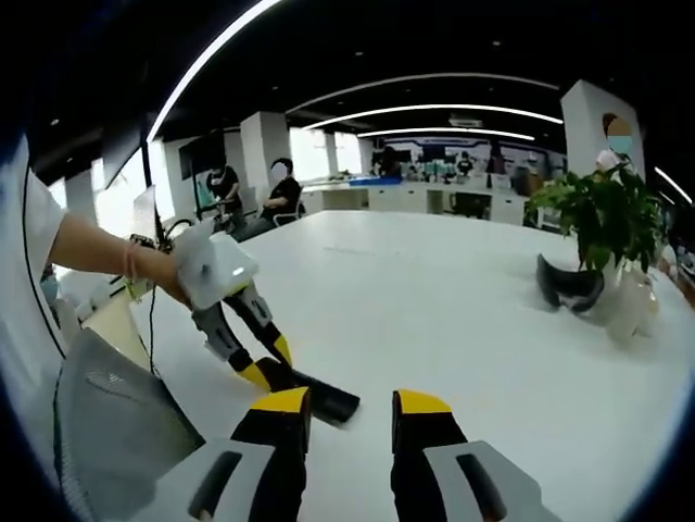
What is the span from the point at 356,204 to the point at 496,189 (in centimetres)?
205.3

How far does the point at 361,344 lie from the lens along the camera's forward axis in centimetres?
32.3

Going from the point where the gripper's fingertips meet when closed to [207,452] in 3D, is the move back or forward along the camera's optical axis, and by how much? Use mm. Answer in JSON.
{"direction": "back", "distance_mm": 83}

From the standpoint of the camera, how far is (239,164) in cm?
359.6

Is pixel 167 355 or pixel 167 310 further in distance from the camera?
pixel 167 310

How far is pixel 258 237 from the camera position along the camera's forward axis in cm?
95.2

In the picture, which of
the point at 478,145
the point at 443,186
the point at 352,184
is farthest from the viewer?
the point at 478,145

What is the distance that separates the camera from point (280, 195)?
2175 millimetres

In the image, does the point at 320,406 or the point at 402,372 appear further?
the point at 402,372

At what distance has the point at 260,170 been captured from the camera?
3299 mm

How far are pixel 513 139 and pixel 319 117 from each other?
4346mm

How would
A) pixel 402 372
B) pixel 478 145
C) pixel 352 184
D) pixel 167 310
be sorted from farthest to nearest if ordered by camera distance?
pixel 478 145, pixel 352 184, pixel 167 310, pixel 402 372

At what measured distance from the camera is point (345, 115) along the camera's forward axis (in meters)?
3.944

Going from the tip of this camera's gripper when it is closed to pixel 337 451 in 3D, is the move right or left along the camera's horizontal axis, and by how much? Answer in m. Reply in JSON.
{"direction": "left", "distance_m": 0.023}

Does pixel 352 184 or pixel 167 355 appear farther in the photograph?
pixel 352 184

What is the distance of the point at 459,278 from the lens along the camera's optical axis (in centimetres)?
46.1

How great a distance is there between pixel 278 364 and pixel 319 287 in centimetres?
23.3

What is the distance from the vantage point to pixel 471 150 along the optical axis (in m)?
4.040

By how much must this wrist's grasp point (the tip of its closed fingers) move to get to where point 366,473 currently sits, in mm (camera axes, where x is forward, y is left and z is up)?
(28, -5, -124)

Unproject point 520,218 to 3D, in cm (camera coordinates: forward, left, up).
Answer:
(188.4, -183.0, 65.4)

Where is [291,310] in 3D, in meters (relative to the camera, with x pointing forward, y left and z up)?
(0.420, 0.108, -0.059)

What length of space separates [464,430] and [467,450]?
0.185m

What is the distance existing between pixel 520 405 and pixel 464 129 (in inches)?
222.55

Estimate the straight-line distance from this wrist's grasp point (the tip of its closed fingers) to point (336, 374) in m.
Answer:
0.166

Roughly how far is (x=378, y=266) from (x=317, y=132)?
5086mm

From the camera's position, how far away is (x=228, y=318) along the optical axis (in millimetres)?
410

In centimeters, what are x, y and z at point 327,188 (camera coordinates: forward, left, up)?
(306.4, 30.7, 128.1)
